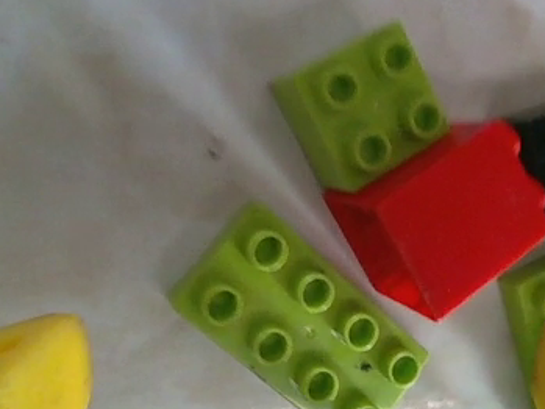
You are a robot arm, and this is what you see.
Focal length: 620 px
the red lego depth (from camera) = 14 cm
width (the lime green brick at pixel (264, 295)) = 3 cm
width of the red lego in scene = 3 cm
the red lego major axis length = 5 cm
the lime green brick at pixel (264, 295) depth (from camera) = 15 cm
